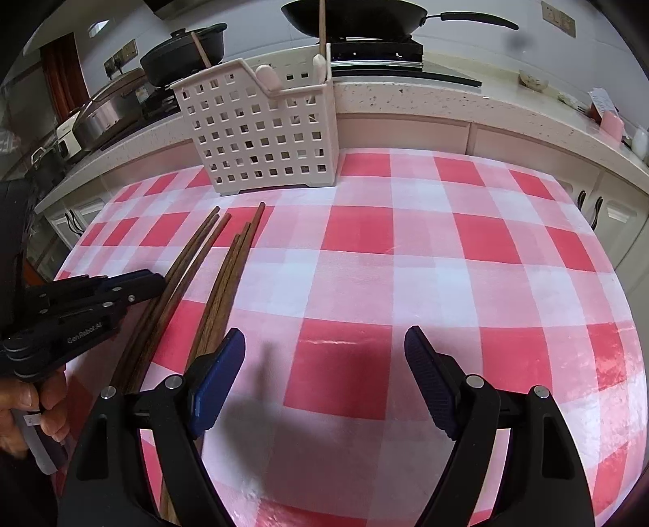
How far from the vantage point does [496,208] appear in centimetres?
20.4

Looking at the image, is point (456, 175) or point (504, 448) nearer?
point (504, 448)

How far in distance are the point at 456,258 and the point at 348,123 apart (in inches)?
8.47

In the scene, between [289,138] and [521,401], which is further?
[289,138]

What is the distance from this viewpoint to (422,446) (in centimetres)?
9.7

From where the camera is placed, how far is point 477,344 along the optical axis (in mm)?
128

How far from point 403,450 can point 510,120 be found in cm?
34.5

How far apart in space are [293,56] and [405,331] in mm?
285

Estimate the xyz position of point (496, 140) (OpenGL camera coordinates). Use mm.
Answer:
(229, 172, -246)

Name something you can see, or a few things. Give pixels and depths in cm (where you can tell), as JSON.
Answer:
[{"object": "wok", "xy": [357, 16]}, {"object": "speckled counter", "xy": [446, 101], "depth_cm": 21.2}, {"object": "red-and-white checked cloth", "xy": [405, 264], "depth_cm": 17.4}, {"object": "white perforated utensil caddy", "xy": [264, 134], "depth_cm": 20.7}]

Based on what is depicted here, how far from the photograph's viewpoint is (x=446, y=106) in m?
0.217

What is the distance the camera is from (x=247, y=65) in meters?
0.150

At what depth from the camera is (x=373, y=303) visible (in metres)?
0.157

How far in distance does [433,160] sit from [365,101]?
0.110 meters

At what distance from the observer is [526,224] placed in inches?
7.31

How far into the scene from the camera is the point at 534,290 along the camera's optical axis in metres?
0.142

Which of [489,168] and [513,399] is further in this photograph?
[489,168]

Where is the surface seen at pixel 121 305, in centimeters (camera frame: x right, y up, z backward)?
(-13.6, -2.4, -12.3)
